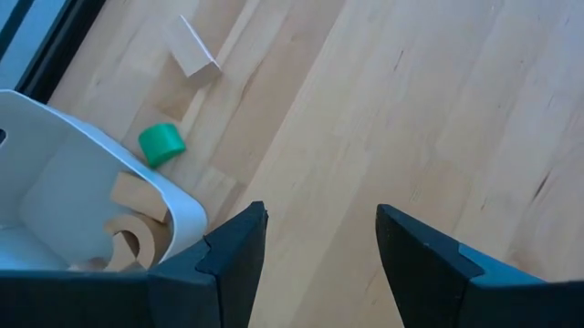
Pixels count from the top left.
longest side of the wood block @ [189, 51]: 6 centimetres.
